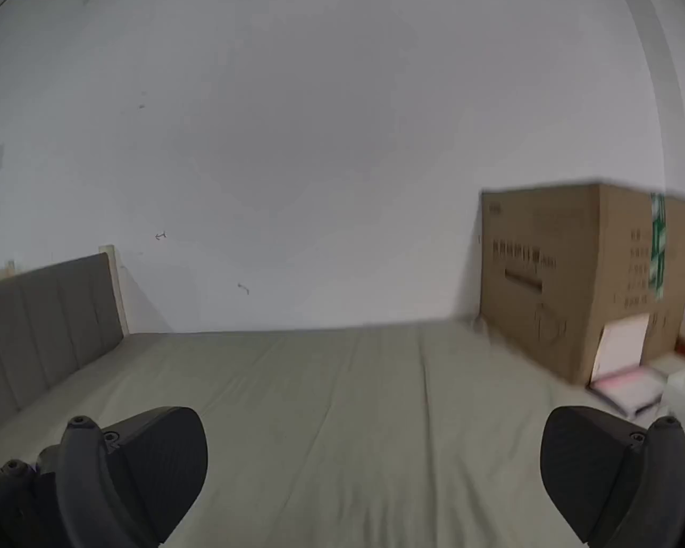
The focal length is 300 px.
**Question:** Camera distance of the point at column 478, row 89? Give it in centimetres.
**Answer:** About 98.2 cm.

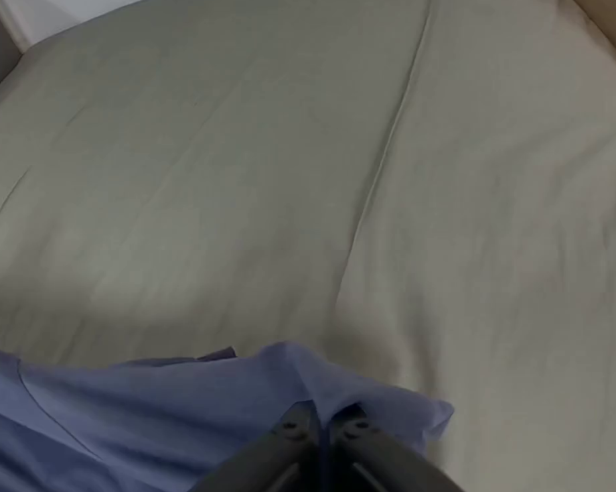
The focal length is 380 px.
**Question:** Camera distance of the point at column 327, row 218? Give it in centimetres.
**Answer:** About 32.0 cm.

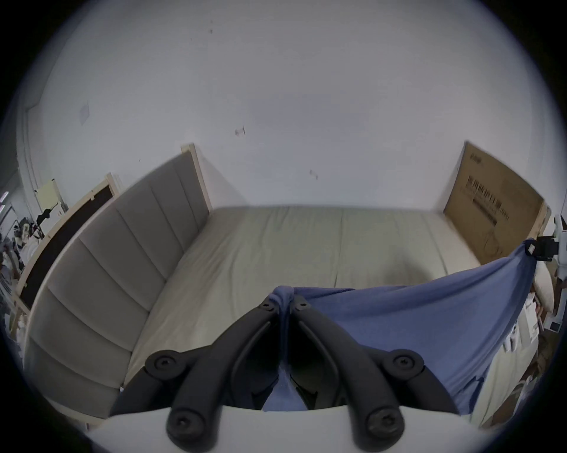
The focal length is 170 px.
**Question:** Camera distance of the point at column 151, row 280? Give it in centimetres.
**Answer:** About 45.6 cm.

